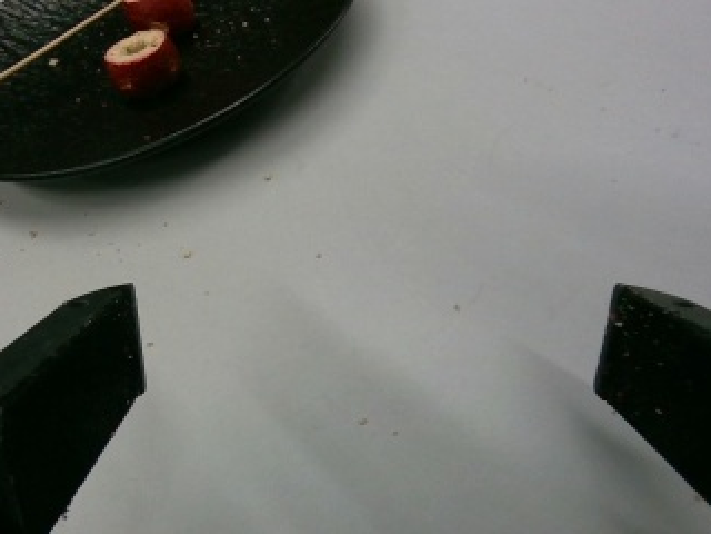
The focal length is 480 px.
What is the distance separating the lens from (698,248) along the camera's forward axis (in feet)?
0.421

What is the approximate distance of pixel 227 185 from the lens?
0.564 ft

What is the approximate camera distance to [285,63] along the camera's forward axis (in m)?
0.170

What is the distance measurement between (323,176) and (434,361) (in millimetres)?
77

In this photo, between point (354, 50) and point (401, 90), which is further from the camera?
point (354, 50)

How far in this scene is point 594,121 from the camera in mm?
160

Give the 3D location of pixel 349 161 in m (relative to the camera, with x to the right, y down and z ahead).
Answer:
(-0.002, -0.037, 0.169)

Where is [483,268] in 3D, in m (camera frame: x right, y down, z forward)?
(0.035, 0.000, 0.135)

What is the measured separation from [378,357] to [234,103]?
0.318 feet

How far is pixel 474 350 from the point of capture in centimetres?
12.2

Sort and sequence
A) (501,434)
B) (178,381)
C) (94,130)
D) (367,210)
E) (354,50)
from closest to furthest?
(501,434) < (178,381) < (367,210) < (94,130) < (354,50)

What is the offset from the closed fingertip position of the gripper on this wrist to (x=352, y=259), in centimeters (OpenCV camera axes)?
(-0.2, -0.9, 3.2)

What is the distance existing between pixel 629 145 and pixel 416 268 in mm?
77

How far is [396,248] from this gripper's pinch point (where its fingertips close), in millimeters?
35

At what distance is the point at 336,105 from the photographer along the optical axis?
0.188 metres

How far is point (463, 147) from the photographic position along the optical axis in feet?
0.536

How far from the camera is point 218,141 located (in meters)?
0.187

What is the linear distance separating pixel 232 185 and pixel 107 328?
108 millimetres

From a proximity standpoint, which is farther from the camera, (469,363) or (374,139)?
(374,139)

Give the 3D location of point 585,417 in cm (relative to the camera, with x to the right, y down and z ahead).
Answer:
(5.0, 3.3, 10.9)

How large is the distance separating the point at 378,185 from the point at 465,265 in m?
0.042

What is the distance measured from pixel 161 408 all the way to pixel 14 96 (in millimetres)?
180

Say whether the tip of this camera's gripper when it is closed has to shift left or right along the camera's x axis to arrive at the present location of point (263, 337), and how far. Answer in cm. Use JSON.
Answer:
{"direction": "left", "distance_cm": 2.7}

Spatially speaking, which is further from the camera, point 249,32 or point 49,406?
point 249,32

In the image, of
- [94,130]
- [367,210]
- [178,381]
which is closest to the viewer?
[178,381]

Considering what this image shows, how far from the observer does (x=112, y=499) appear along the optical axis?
11.4cm

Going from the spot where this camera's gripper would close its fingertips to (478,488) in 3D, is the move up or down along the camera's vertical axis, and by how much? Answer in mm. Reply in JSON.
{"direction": "down", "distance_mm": 41}
